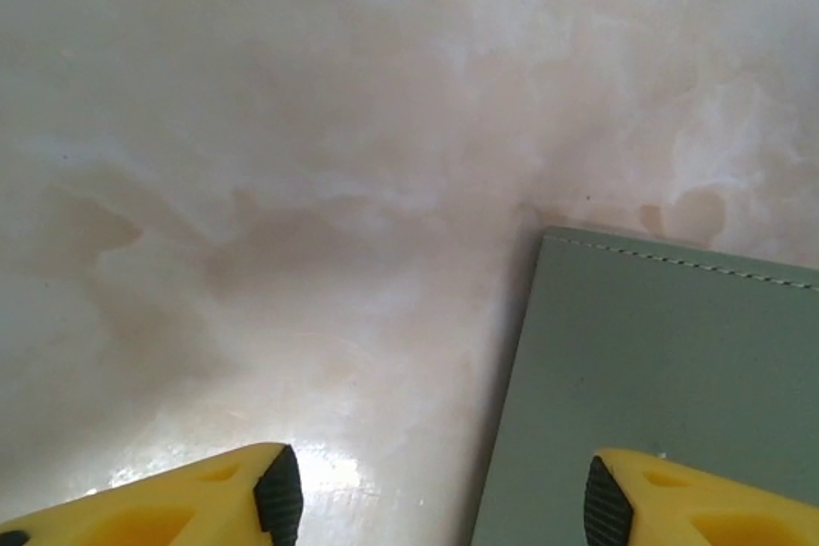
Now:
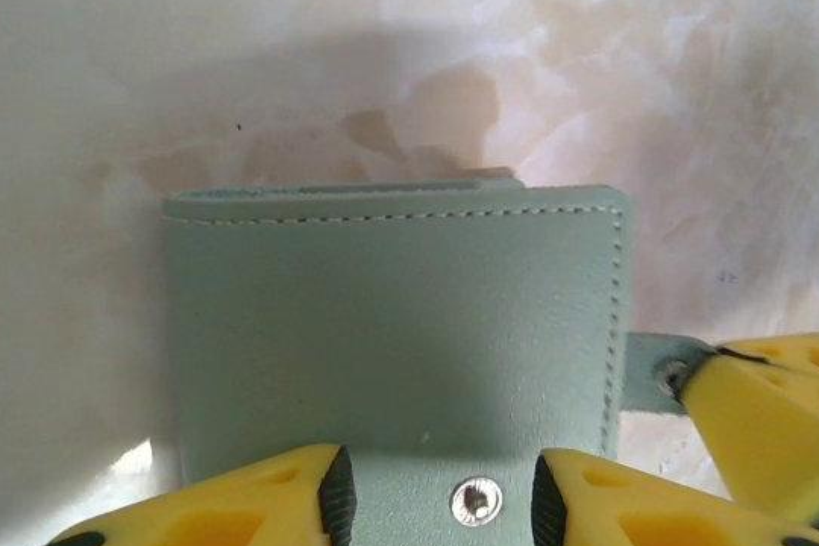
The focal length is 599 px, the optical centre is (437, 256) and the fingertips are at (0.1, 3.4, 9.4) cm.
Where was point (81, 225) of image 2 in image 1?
[501, 235]
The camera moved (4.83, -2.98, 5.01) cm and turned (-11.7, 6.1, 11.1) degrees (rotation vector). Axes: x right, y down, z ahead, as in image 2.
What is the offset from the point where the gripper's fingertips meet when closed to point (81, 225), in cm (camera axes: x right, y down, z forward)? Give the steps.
Match in image 1: (501, 235)
Lens distortion: small
With the camera's turn undone = (501, 235) rotated by (11.7, -6.1, -11.1) degrees = (421, 105)
Disparity in x = 421 − 81 = 340 px
Pixels from centre = 421 − 437 = -16 px
Depth = (focal length × move right − pixels from centre × move ahead) ÷ disparity = (599 × 4.83 − (-16) × 5.01) ÷ 340 = (2893.17 − (-80.16)) ÷ 340 = 2973.33 ÷ 340 = 8.7 cm
Right of the camera = (x − centre x) × depth ÷ focal length = (81 − 437) × 8.7 ÷ 599 = -5.2 cm
Down from the camera = (y − centre y) × depth ÷ focal length = (225 − 256) × 8.7 ÷ 599 = -0.5 cm
Offset = (right, down, depth) − fingertips = (-5.2, -0.5, 8.7) − (0.1, 3.4, 9.4) = (-5.3, -3.9, -0.7) cm
Would closing now pinch that exact spot? no
